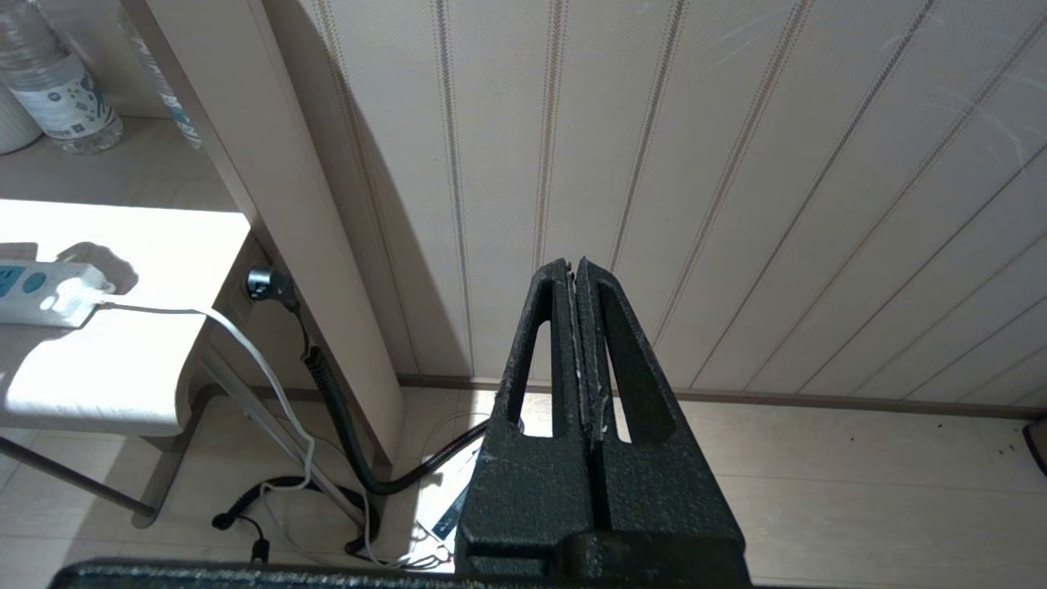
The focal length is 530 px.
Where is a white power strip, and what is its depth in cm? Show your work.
Location: (49, 289)
Opposite edges: (54, 326), (57, 263)
Apparent size = √((57 - 54)² + (326 - 263)²) = 63 px
True size ≈ 5.6 cm
Distance = focal length × true size / apparent size = 530 × 5.6 / 63 = 47.1 cm
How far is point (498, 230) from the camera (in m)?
0.824
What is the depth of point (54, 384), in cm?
42.6
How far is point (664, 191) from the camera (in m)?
0.729
